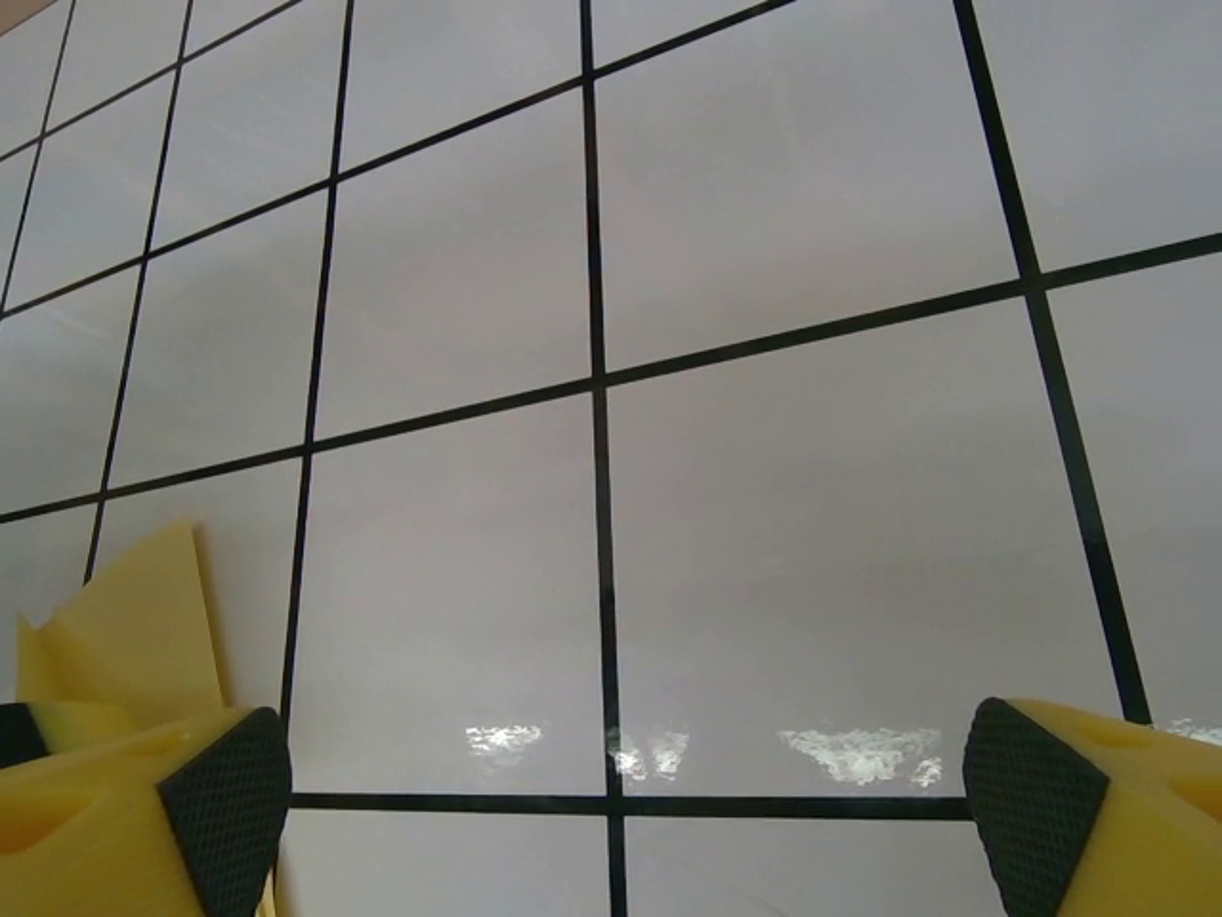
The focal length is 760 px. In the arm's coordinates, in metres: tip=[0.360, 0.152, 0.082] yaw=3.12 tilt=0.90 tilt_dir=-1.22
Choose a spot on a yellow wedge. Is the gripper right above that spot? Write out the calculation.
Yellow wedge: pixel (125, 621)
Spot straight below the gripper: (772, 743)
Gap right in the image ≈ -0.207 m
Gap up in the image ≈ 0.041 m
Image right, in the arm's axes = (cos(yaw), sin(yaw)) = (cos(3.12), sin(3.12)) = (-1.000, 0.022)
Image up, in the arm's axes = (-sin(yaw), cos(yaw)) = (-0.022, -1.000)
Move = gap right * image right + gap up * image up = -0.207 * (-1.000, 0.022) + 0.041 * (-0.022, -1.000) = (0.206, -0.046) m
New position = tip + move = (0.360, 0.152) + (0.206, -0.046) = (0.566, 0.106) m
Distance to move = sqrt(0.206^2 + (-0.046)^2) = 0.211 m
Lined up (within 0.02 m)? 0.211 >= 0.02, so no
